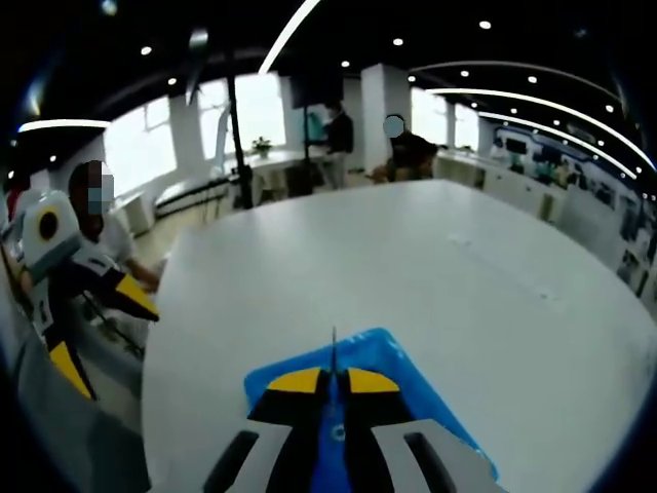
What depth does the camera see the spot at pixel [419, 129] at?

393.3 cm

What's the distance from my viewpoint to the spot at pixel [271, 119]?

315.6 cm

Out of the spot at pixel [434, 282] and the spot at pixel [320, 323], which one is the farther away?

the spot at pixel [434, 282]

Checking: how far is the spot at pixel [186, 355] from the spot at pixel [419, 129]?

528.2 cm

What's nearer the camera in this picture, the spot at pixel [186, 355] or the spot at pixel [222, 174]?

the spot at pixel [186, 355]

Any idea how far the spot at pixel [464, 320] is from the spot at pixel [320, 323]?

18.6 cm

